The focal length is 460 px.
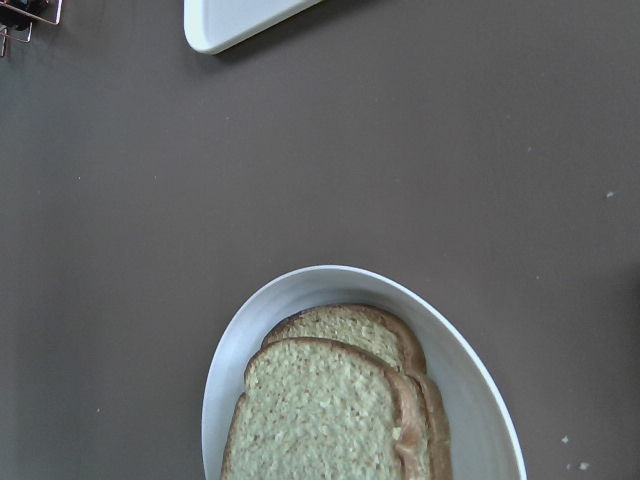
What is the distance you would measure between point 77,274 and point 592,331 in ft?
1.514

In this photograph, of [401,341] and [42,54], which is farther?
[42,54]

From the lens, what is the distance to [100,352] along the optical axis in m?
0.440

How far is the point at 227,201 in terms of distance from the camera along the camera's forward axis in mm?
344

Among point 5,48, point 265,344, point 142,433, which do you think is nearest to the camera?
point 265,344

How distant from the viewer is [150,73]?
41.6 centimetres

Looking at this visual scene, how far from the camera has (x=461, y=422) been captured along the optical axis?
22.4cm

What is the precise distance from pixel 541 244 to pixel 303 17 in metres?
0.212

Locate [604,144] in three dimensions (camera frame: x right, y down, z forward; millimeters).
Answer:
(123, -41, 200)

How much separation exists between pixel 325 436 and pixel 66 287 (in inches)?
15.00

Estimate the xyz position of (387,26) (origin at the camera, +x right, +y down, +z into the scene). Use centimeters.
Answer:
(3.9, -12.4, 27.0)

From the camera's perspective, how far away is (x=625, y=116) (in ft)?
0.641

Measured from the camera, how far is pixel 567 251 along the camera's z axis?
206 millimetres

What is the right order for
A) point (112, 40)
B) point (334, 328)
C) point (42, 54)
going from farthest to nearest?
point (42, 54)
point (112, 40)
point (334, 328)

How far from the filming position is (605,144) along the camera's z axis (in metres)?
0.199

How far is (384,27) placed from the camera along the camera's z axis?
0.270 meters

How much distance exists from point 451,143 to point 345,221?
7.6cm

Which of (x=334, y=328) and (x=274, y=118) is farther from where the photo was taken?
(x=274, y=118)

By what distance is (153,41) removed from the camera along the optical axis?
41.7 cm

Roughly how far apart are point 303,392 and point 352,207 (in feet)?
0.357

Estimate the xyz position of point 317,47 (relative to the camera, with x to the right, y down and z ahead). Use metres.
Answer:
(-0.002, -0.124, 0.301)

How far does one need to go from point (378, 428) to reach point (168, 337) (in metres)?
0.222

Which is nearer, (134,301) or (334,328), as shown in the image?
(334,328)
